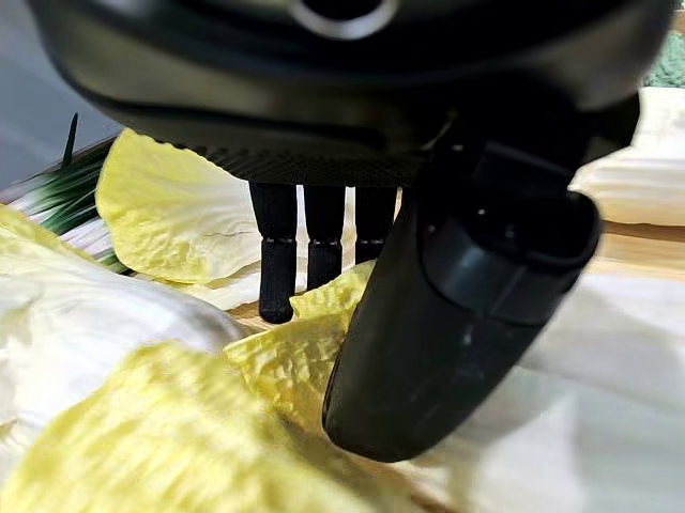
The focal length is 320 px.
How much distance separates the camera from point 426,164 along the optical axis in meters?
0.063

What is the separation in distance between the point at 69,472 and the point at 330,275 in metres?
0.099

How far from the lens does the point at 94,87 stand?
47mm

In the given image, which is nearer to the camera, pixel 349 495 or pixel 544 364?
pixel 349 495

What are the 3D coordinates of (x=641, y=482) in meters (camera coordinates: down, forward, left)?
(0.061, 0.092, -0.081)

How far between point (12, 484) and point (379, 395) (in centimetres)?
7.3

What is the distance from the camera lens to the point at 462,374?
0.063 m

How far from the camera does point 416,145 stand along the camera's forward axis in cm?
6.1

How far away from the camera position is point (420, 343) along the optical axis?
0.062m

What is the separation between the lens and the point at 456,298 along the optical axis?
5.4 cm

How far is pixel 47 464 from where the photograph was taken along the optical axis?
65 mm

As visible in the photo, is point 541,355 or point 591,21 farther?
point 541,355

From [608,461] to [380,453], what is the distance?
71mm

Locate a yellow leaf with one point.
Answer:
(284,362)

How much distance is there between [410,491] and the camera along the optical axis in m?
0.094

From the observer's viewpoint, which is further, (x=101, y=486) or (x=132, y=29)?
(x=101, y=486)

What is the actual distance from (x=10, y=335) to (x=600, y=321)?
23.1cm

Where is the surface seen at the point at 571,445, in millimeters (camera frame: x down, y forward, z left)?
(54, 102, -66)
